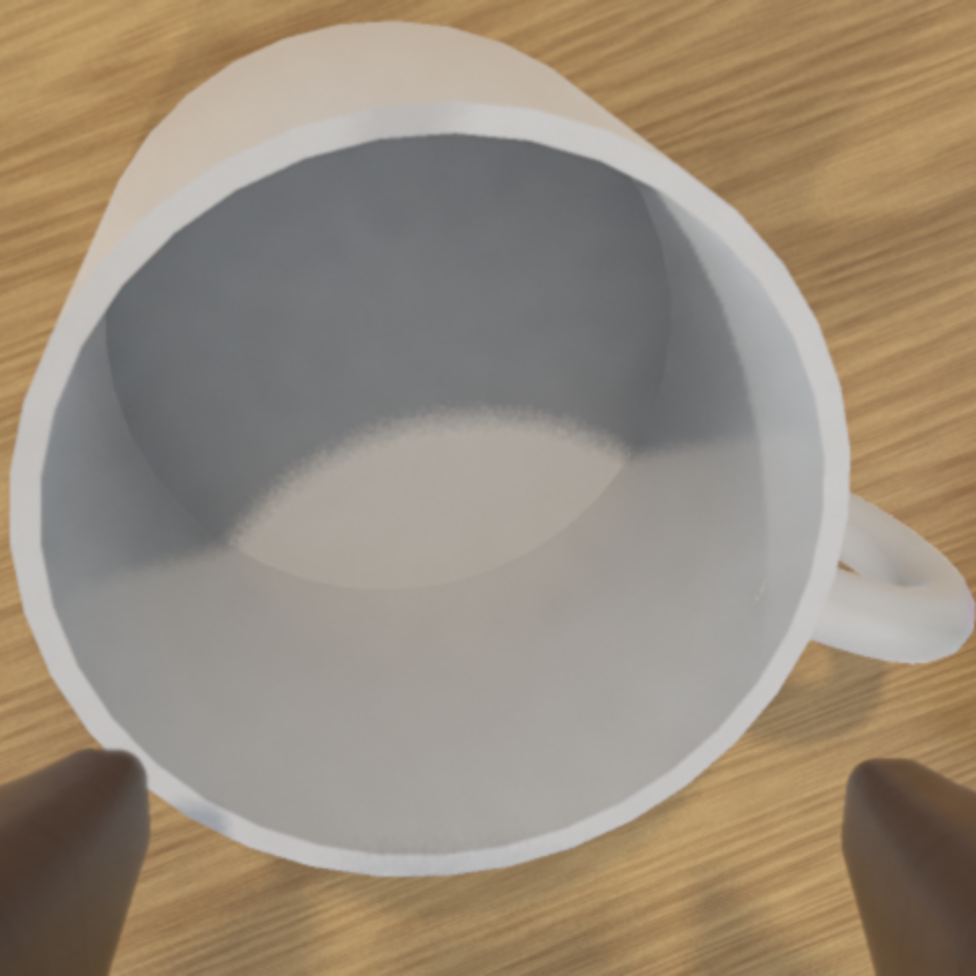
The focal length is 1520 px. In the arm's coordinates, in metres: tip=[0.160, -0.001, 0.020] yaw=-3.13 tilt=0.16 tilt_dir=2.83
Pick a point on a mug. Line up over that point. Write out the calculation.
Mug: pixel (438, 466)
Where the gripper would land: (398, 396)
Error right in the picture ≈ 0.006 m
Error up in the picture ≈ -0.012 m
Picture right, in the arm's axes = (cos(yaw), sin(yaw)) = (cos(-3.13), sin(-3.13)) = (-1.000, -0.012)
Picture up, in the arm's axes = (-sin(yaw), cos(yaw)) = (0.012, -1.000)
Move = error right × picture right + error up × picture up = 0.006 × (-1.000, -0.012) + (-0.012) × (0.012, -1.000) = (-0.006, 0.012) m
Goal = tip + move = (0.160, -0.001) + (-0.006, 0.012) = (0.154, 0.011) m
Length of the move = √((-0.006)² + 0.012²) = 0.013 m
Lined up before the move (within 0.02 m)? 0.013 < 0.02, so yes
